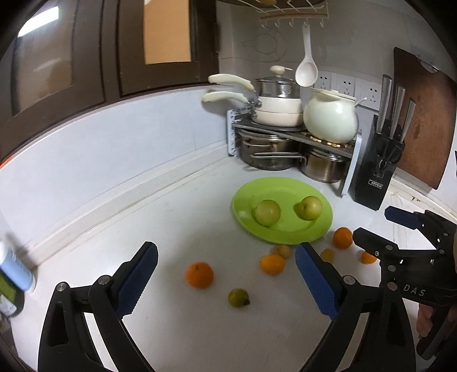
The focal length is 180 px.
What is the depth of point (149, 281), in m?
0.24
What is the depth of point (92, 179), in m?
0.32
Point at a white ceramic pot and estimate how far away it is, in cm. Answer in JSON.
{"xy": [330, 118], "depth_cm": 32.3}
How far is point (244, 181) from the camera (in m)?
0.48
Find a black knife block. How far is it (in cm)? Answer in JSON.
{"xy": [372, 186], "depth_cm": 33.4}
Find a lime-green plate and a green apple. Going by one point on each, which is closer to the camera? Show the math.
Lime-green plate: pixel (288, 193), depth ≈ 41.9 cm
Green apple: pixel (267, 213), depth ≈ 30.8 cm
Comparison: 30.8 < 41.9
Closer to the camera: green apple
